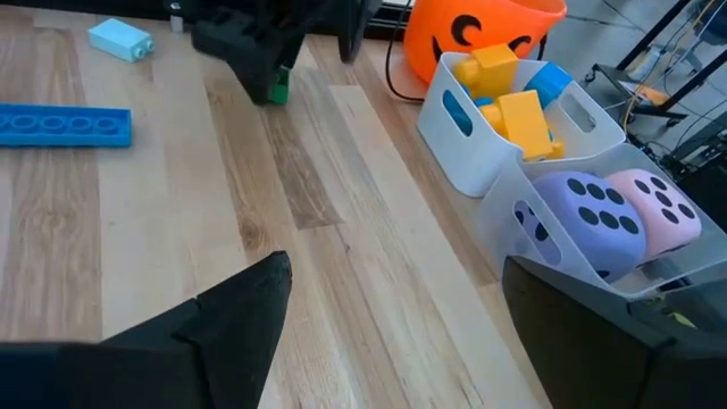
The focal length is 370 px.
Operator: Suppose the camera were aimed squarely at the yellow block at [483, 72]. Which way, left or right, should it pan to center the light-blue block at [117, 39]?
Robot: left
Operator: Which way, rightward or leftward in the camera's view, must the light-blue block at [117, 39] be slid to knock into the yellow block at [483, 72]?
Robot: rightward
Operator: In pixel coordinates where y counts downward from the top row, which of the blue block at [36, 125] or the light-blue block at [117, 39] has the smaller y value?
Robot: the light-blue block
